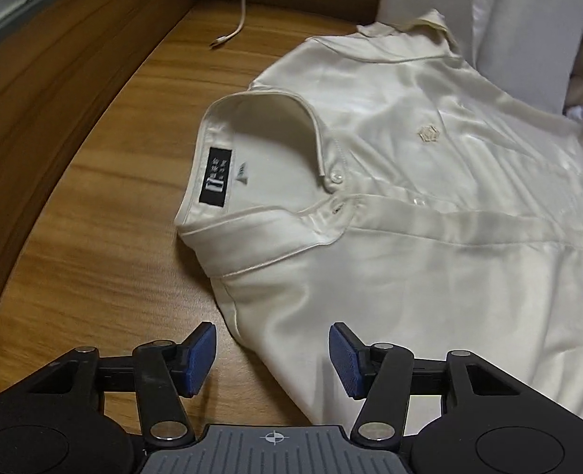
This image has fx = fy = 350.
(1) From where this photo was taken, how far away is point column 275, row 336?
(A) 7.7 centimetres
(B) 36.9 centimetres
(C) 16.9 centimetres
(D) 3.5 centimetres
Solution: C
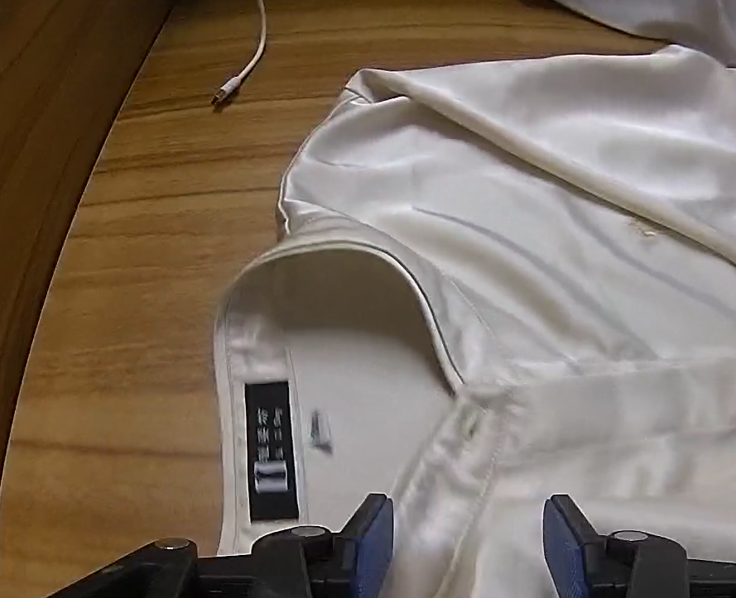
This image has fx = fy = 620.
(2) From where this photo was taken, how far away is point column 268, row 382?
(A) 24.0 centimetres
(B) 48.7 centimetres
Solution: A
